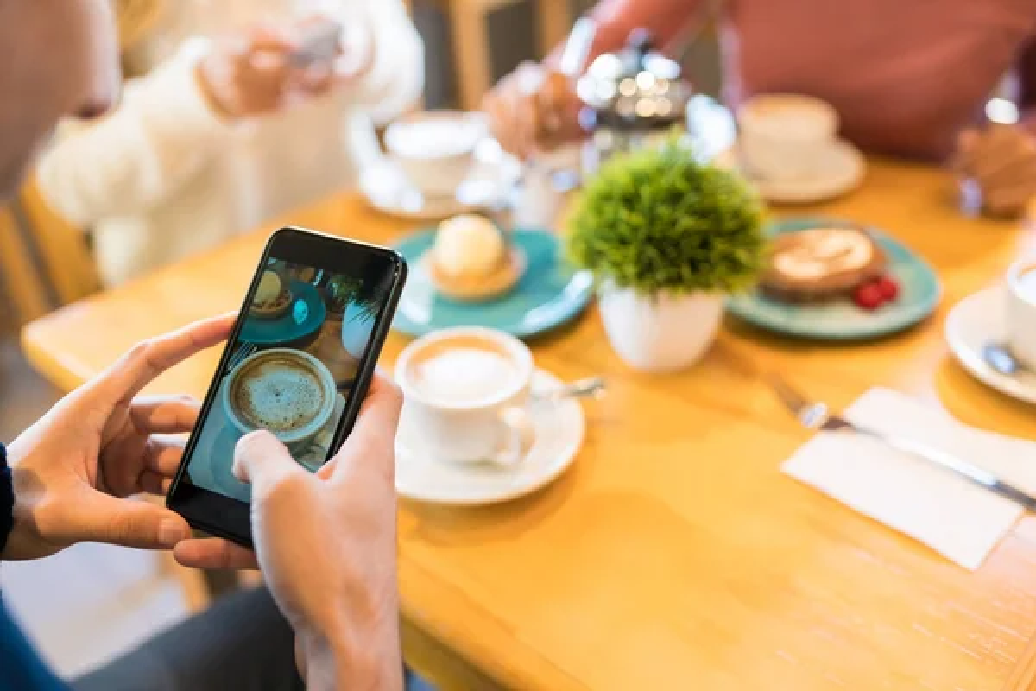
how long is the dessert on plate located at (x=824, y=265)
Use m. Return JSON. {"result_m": 0.103}
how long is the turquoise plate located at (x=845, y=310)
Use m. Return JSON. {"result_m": 0.181}
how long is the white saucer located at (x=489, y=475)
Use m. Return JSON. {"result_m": 0.148}
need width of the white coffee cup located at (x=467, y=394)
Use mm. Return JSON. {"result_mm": 108}
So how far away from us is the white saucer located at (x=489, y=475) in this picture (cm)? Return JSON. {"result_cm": 107.8}
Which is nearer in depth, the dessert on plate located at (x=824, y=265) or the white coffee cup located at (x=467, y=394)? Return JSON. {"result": "white coffee cup"}
